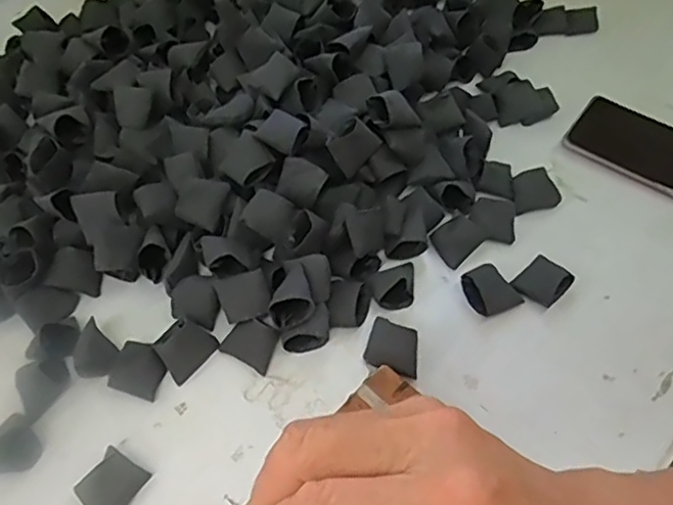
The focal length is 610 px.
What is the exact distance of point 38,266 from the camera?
47.9cm

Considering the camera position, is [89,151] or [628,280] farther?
[89,151]

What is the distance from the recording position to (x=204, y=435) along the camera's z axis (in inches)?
17.00

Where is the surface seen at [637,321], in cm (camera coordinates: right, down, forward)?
(23.1, 5.3, 47.1)

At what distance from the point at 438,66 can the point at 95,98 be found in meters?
0.34

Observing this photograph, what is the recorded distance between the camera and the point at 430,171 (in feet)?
1.78

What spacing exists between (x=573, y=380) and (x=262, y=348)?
0.23 meters

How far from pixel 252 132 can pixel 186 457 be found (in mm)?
254

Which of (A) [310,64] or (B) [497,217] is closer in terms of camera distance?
(B) [497,217]

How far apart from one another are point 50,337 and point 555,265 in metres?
0.40

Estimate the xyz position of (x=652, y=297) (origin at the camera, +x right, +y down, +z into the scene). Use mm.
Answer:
(248, 36, 482)

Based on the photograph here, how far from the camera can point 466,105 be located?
1.954 ft

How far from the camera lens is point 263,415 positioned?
17.31 inches

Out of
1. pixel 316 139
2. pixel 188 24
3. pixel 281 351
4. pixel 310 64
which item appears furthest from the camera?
pixel 188 24

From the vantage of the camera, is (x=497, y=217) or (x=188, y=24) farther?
(x=188, y=24)

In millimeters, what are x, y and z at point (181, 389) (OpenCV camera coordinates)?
(-114, 101, 452)

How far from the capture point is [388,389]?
43.3 cm

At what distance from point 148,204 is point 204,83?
6.31 inches

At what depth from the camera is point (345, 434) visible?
0.561 feet

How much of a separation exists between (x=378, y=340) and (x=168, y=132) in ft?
0.84

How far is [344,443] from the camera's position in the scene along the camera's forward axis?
170 mm

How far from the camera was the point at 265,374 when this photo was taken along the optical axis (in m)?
0.46

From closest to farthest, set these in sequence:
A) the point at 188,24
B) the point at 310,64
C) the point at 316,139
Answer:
the point at 316,139, the point at 310,64, the point at 188,24
